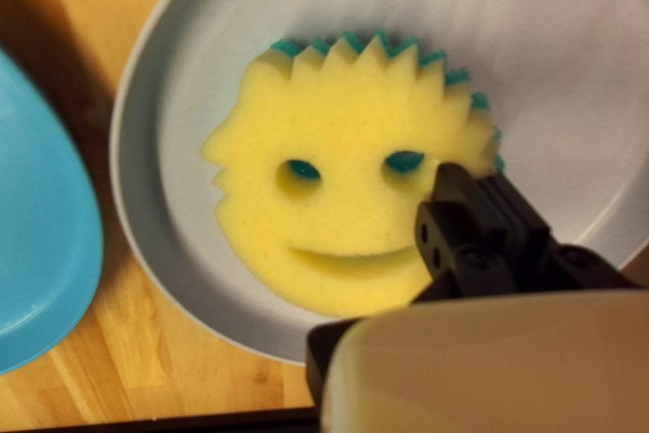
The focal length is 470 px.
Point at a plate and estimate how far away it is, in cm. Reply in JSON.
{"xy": [563, 77], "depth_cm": 19.7}
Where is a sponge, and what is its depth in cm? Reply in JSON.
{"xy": [342, 210], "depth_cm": 16.3}
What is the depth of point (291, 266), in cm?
17.7
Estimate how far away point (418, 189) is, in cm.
15.7
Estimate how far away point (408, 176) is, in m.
0.161
